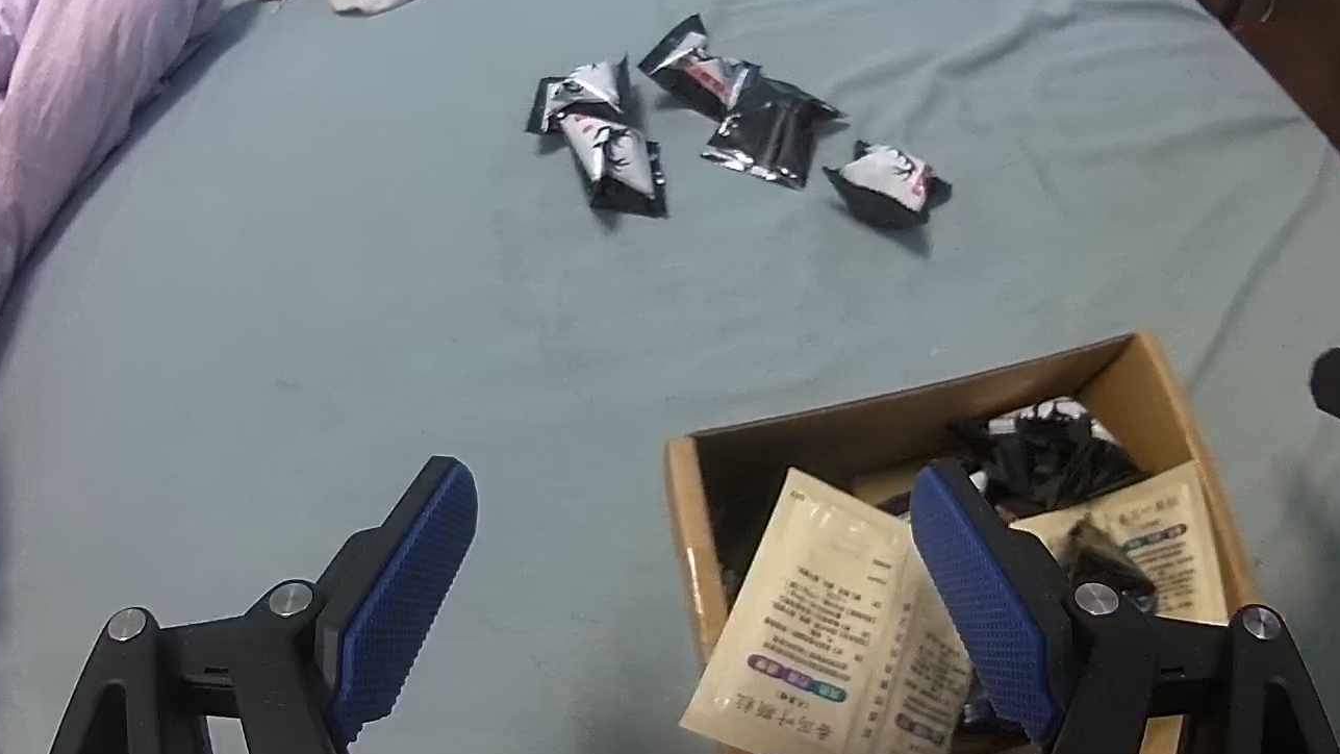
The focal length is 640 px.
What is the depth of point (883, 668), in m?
0.139
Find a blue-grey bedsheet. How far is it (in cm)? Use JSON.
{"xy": [329, 271], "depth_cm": 30.4}
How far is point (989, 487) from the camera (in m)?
0.195
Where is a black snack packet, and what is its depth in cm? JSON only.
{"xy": [885, 186], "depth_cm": 28.6}
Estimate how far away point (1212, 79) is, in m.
0.395
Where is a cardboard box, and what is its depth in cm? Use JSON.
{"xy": [1139, 403], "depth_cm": 18.8}
